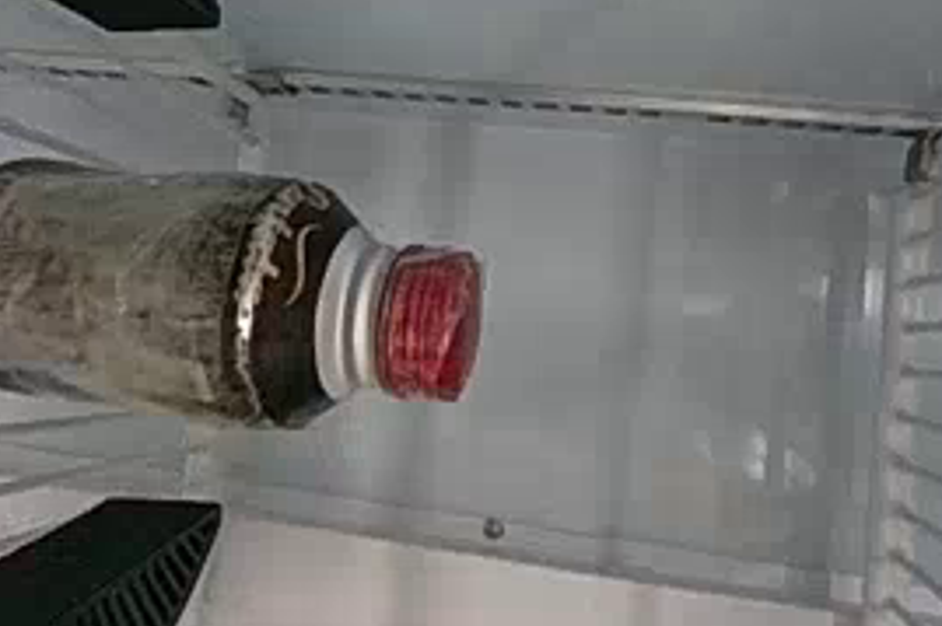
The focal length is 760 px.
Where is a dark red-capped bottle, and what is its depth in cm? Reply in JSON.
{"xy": [194, 295], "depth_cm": 16.7}
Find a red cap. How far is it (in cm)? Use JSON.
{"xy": [432, 288], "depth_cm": 17.8}
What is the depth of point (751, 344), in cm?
32.2
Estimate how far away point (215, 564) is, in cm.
32.9
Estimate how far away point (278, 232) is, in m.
0.174
